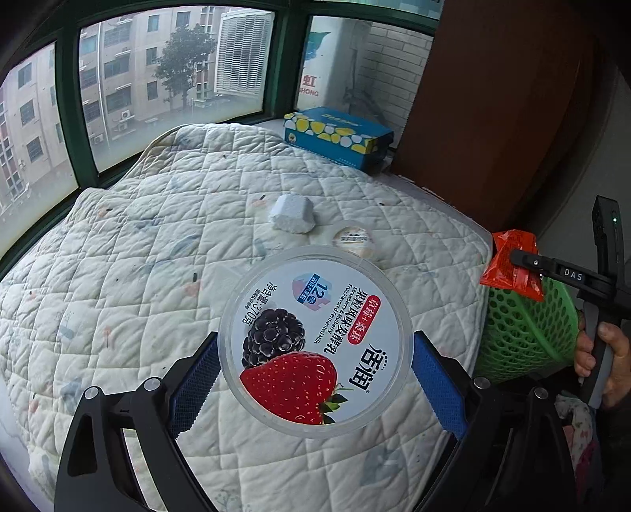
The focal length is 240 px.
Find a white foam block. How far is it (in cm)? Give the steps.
Pixel: (292, 212)
Edge pixels: (269, 213), (312, 213)
Size in the image = 312 - 269 = 43 px
Actual size ≈ 6.1 cm
Distance from the camera = focal length · actual size / size in the image = 240 · 6.1 / 43 = 34.0 cm
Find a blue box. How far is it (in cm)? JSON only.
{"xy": [358, 143], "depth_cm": 43.8}
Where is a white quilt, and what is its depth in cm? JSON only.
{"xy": [123, 288], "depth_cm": 23.8}
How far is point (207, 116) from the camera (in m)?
0.545
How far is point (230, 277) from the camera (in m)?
0.278
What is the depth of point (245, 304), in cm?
10.4
